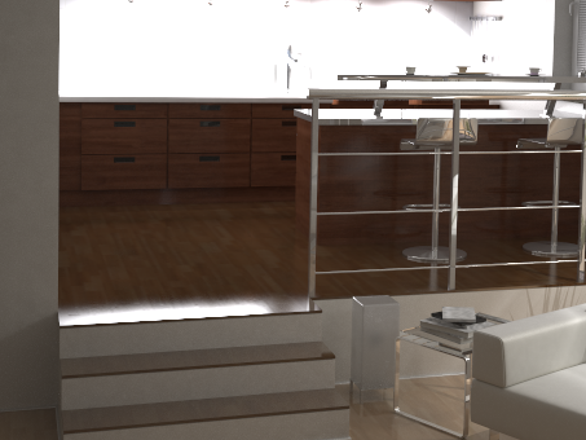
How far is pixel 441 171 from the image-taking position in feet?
23.5

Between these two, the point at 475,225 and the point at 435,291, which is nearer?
the point at 435,291

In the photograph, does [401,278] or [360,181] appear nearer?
[401,278]

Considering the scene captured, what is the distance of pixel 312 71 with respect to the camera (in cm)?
924

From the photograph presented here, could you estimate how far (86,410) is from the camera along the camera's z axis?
505 centimetres

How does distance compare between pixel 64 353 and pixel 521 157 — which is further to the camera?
pixel 521 157

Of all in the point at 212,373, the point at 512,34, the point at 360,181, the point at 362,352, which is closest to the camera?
the point at 212,373

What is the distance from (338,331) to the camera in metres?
5.82

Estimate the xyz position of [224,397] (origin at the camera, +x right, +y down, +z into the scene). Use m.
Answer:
(-0.29, 0.78, 5.21)

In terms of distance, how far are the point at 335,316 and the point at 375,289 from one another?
28 centimetres

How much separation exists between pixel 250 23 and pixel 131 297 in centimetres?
385

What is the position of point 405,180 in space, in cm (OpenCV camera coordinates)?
(71, -25, 712)

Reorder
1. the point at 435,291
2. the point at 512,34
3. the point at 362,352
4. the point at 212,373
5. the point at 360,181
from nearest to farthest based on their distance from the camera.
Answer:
the point at 212,373 < the point at 362,352 < the point at 435,291 < the point at 360,181 < the point at 512,34

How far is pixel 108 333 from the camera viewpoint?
17.4 feet

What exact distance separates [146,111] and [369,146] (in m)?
2.07

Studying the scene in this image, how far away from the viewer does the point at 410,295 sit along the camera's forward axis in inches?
232

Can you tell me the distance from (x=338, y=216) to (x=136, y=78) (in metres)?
2.63

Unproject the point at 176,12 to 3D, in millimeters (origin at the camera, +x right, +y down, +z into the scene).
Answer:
(-910, -1633, 8915)

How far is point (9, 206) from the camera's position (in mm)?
5352

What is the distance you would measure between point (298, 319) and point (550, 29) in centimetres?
364

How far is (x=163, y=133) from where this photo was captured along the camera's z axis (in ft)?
27.6

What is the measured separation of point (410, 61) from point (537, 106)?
1474mm

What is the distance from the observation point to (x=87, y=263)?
653cm
